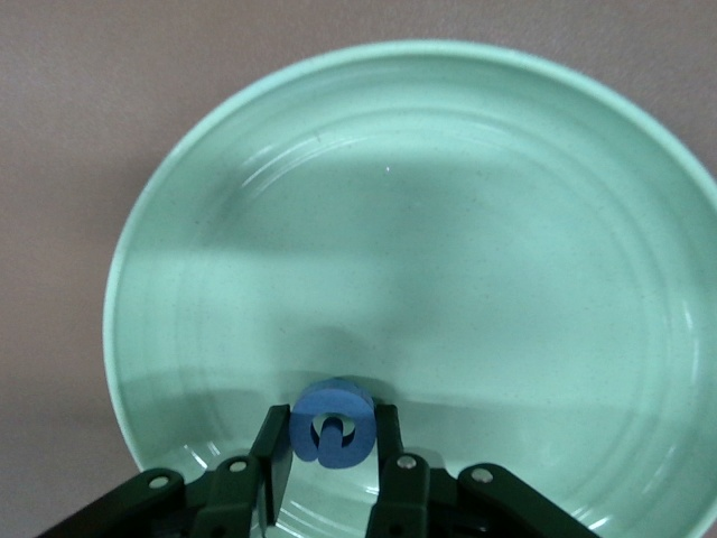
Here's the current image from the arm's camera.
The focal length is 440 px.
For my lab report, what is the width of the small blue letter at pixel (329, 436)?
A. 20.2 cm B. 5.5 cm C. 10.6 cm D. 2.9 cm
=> D.
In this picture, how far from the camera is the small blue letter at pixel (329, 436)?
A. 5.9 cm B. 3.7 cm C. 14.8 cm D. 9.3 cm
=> C.
